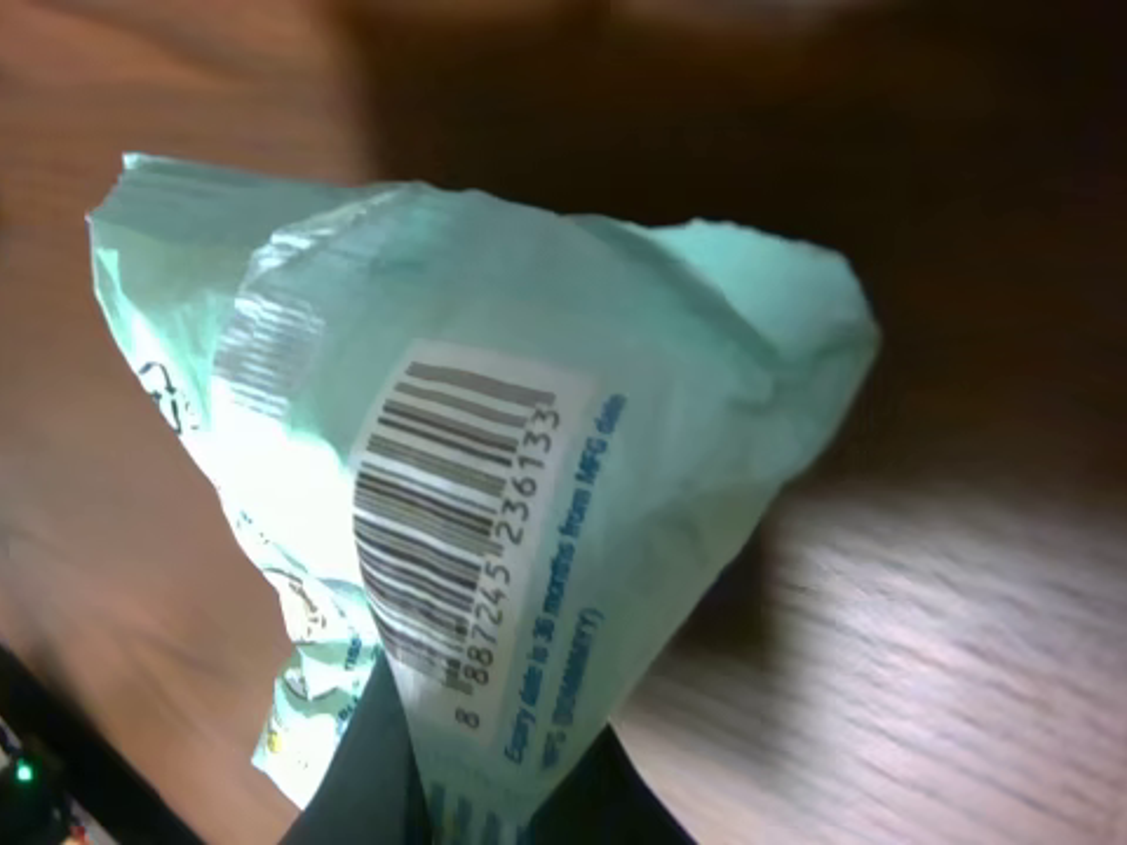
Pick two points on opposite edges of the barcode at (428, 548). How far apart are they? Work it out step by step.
Real size ≈ 2.6 cm
Opposite edges: (401, 662), (471, 372)
Size in pixels = √((471 - 401)² + (662 - 372)²) = 298 px
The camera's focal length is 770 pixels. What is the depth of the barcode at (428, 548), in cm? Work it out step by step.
Distance = focal length · real size / size in pixels = 770 · 2.6 / 298 = 6.7 cm
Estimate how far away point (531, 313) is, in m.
0.067
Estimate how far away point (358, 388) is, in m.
0.071
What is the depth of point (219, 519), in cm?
19.5
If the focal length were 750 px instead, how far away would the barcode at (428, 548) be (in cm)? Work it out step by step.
Distance = focal length · real size / size in pixels = 750 · 2.6 / 298 = 6.5 cm
